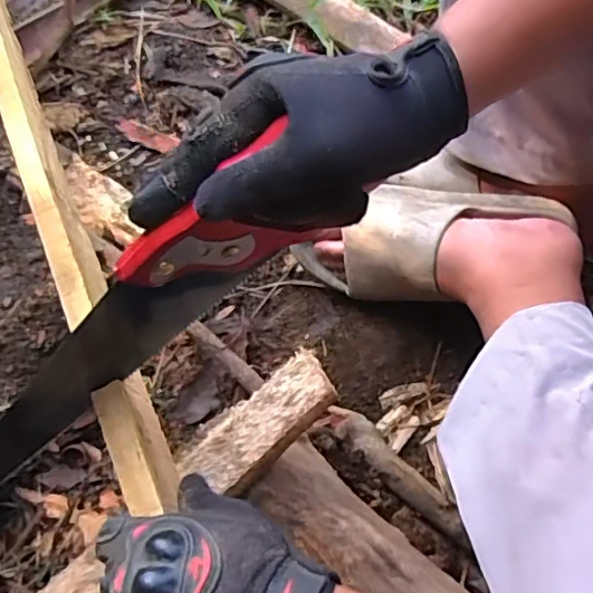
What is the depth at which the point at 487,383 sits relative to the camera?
0.52 m

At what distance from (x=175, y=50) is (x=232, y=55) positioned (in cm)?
7.7

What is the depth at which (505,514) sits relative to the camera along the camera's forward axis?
1.471ft

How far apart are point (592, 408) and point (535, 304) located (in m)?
0.10

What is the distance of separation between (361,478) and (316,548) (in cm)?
12.2

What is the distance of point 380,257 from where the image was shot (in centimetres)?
59.3

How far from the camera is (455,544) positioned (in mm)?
593

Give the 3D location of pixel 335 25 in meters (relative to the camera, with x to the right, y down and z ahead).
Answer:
(0.054, -0.370, 0.805)

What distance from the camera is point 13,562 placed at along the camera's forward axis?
662mm

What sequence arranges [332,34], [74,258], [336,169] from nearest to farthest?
[336,169], [74,258], [332,34]

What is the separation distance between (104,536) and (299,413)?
0.15m

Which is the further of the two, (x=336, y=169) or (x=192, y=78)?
(x=192, y=78)

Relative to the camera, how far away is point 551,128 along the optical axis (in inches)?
21.77

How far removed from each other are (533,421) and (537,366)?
43 millimetres

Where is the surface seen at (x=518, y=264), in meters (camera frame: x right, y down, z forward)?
(0.195, -0.031, 0.535)

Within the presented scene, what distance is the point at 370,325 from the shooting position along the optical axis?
66.7 centimetres

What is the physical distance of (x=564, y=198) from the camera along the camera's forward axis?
2.060ft

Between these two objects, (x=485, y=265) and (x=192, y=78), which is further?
(x=192, y=78)

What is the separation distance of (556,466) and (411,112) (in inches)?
10.50

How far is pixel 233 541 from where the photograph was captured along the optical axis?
0.37 meters

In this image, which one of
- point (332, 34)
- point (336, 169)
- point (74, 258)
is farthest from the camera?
point (332, 34)

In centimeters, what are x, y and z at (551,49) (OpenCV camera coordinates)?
(14.2, -13.8, 32.6)
